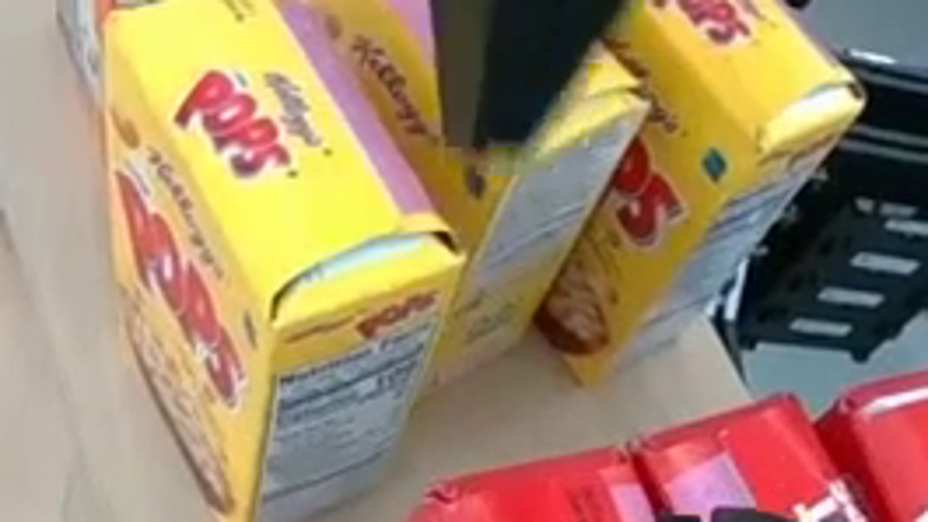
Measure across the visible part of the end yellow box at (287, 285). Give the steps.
True span ~ 12.2 cm
Edges: (150, 5), (378, 470)
Apparent span = sqrt((378 - 150)**2 + (470 - 5)**2) = 518 px
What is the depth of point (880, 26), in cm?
214.9
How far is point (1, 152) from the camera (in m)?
0.326
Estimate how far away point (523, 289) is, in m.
0.301
